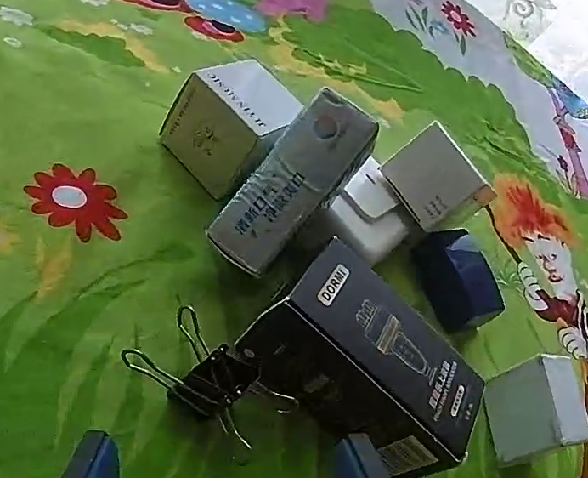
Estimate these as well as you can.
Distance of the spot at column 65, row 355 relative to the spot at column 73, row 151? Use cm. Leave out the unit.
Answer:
8.9
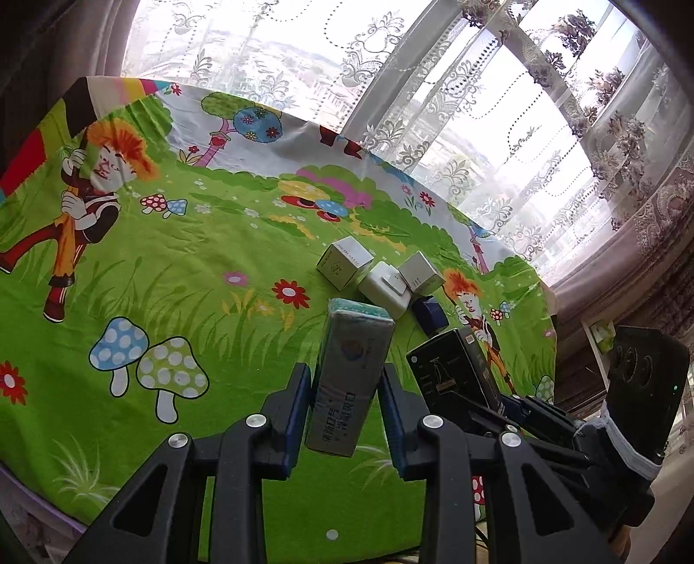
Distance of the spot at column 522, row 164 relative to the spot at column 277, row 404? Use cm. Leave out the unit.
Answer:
79.0
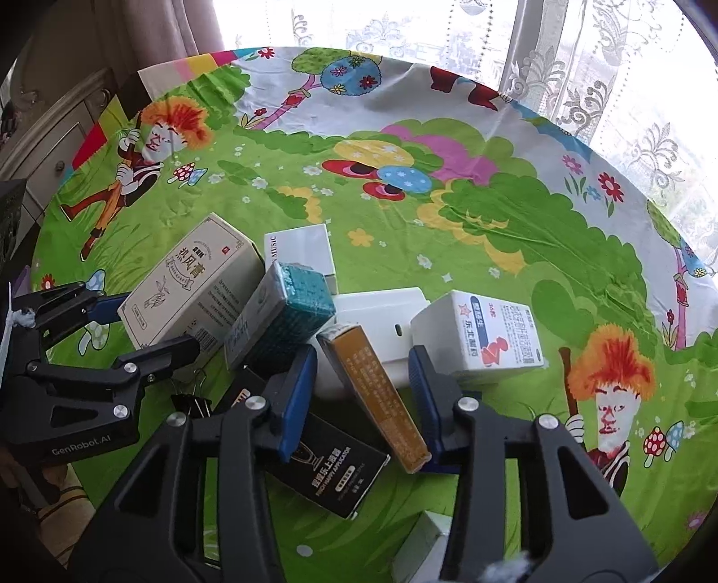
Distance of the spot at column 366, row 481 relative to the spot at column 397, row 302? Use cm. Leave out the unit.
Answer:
10.4
